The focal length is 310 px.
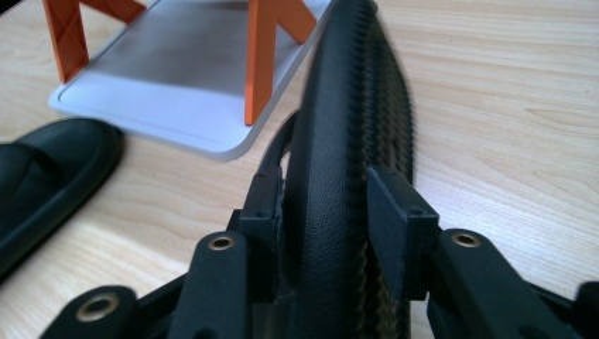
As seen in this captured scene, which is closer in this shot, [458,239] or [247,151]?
[458,239]

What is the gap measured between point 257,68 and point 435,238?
0.631 feet

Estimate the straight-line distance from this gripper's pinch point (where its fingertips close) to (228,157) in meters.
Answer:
0.148

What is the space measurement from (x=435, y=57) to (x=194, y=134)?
0.222 metres

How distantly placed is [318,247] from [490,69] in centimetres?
25.0

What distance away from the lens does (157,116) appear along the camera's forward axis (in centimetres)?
27.8

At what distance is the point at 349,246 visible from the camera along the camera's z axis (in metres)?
0.088

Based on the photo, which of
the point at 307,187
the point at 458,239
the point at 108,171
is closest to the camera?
the point at 458,239

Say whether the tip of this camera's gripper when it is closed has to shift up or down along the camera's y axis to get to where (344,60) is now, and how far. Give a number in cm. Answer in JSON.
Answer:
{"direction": "up", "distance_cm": 5.2}

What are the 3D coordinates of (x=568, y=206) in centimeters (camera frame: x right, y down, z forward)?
(16.4, 2.2, 18.5)

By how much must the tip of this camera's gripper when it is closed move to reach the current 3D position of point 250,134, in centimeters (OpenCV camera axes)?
(-4.7, -3.7, 13.5)

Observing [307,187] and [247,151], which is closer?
[307,187]

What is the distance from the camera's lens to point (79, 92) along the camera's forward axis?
318 millimetres

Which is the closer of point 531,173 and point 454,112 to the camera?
point 531,173

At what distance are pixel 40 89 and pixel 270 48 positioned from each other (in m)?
0.298

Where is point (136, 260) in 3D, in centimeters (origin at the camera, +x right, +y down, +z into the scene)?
(-11.3, 6.3, 21.2)

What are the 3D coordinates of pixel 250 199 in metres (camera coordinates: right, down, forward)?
(-0.013, 0.008, 0.083)

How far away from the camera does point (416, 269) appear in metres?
0.073

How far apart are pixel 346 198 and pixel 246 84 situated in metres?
0.165

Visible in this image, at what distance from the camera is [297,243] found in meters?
0.090

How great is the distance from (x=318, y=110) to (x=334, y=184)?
0.093ft

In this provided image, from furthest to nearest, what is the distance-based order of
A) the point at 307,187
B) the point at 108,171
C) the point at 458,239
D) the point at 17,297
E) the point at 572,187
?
the point at 108,171, the point at 17,297, the point at 572,187, the point at 307,187, the point at 458,239

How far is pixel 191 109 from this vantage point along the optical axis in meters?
0.275

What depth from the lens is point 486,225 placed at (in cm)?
18.7

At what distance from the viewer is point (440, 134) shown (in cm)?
22.7

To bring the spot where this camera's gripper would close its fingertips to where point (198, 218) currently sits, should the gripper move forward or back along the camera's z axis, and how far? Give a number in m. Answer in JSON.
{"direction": "forward", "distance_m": 0.110}

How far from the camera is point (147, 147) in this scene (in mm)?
270
